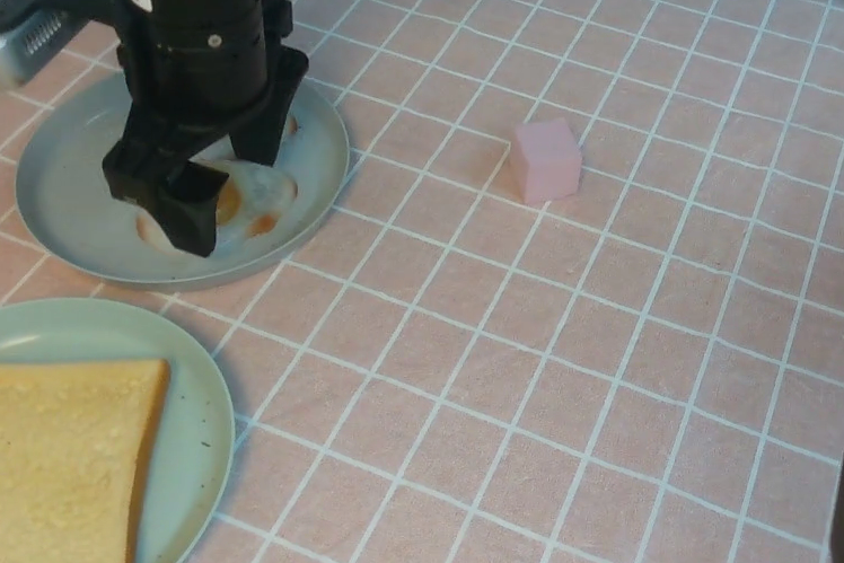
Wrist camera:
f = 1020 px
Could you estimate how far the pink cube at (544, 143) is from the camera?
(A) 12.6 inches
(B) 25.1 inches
B
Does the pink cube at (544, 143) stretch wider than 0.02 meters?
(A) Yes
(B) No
A
